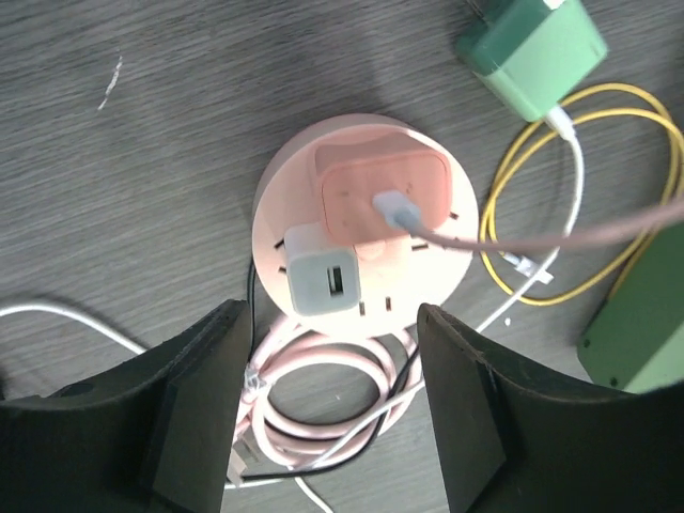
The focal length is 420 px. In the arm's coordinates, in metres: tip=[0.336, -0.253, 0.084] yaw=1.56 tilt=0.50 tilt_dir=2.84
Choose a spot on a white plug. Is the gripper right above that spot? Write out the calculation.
White plug: at (324, 280)
Where the gripper would land: (330, 298)
Error right in the image ≈ -0.002 m
Error up in the image ≈ 0.008 m
Image right, in the arm's axes = (cos(yaw), sin(yaw)) = (cos(1.56), sin(1.56)) = (0.011, 1.000)
Image up, in the arm's axes = (-sin(yaw), cos(yaw)) = (-1.000, 0.011)
Move = error right · image right + error up · image up = -0.002 · (0.011, 1.000) + 0.008 · (-1.000, 0.011) = (-0.008, -0.002) m
New position = tip + move = (0.336, -0.253) + (-0.008, -0.002) = (0.328, -0.255) m
Distance to move = √((-0.008)² + (-0.002)²) = 0.008 m
Lined up (within 0.02 m)? 0.008 < 0.02, so yes
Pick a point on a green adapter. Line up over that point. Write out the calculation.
Green adapter: at (530, 48)
Where the gripper would land: (330, 298)
Error right in the image ≈ 0.084 m
Error up in the image ≈ 0.088 m
Image right, in the arm's axes = (cos(yaw), sin(yaw)) = (cos(1.56), sin(1.56)) = (0.011, 1.000)
Image up, in the arm's axes = (-sin(yaw), cos(yaw)) = (-1.000, 0.011)
Move = error right · image right + error up · image up = 0.084 · (0.011, 1.000) + 0.088 · (-1.000, 0.011) = (-0.087, 0.085) m
New position = tip + move = (0.336, -0.253) + (-0.087, 0.085) = (0.249, -0.168) m
Distance to move = √((-0.087)² + 0.085²) = 0.122 m
Lined up before moving (within 0.02 m)? 0.122 ≥ 0.02, so no
